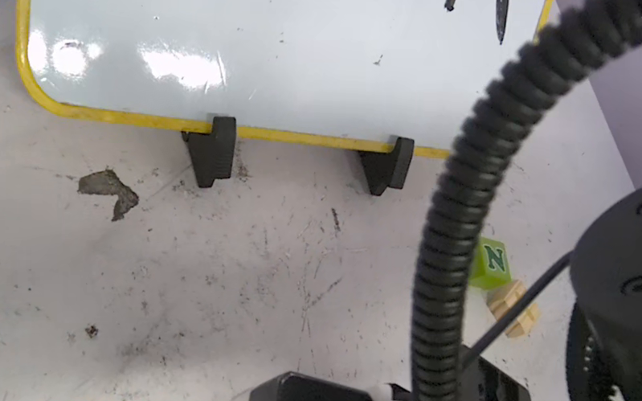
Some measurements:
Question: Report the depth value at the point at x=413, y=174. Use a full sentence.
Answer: Seen from the camera, the point at x=413, y=174 lies at a depth of 443 mm.

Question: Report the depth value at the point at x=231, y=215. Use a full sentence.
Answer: Seen from the camera, the point at x=231, y=215 lies at a depth of 318 mm.

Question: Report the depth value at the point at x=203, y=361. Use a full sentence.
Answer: Seen from the camera, the point at x=203, y=361 lies at a depth of 269 mm.

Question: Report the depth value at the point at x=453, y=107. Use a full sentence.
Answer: Seen from the camera, the point at x=453, y=107 lies at a depth of 413 mm.

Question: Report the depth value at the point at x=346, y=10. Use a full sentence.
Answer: Seen from the camera, the point at x=346, y=10 lies at a depth of 341 mm.

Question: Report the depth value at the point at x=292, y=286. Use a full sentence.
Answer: Seen from the camera, the point at x=292, y=286 lies at a depth of 326 mm.

